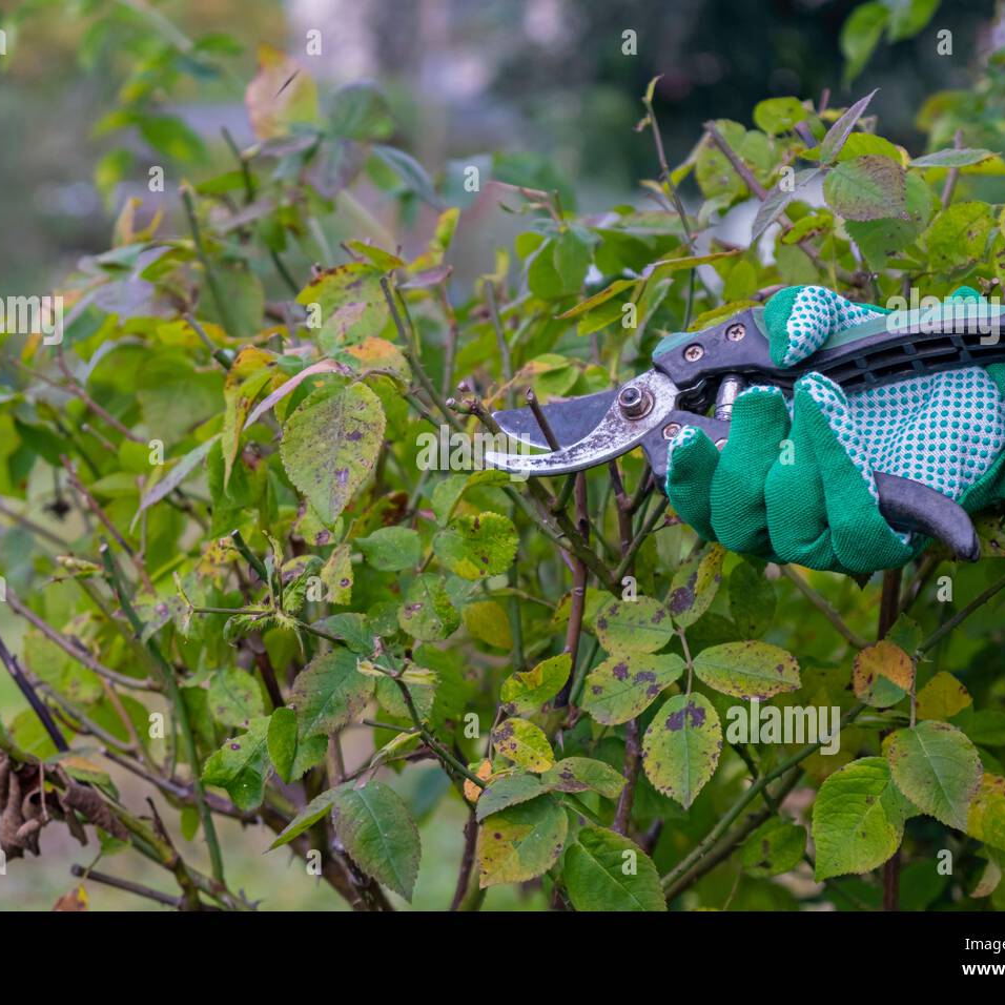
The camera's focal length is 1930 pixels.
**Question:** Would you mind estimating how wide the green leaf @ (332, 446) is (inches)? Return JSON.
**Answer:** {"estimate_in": 1.4}

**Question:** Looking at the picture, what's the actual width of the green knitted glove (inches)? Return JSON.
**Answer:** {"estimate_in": 4.1}

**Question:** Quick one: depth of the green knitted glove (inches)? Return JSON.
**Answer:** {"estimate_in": 26.9}

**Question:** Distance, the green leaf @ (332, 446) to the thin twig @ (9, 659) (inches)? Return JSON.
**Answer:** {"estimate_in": 8.1}

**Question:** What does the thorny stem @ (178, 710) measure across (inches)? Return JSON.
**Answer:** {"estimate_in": 0.2}

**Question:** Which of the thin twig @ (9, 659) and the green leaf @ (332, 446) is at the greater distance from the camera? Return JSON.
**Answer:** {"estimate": "thin twig"}

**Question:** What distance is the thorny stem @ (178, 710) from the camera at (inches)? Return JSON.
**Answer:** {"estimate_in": 32.6}

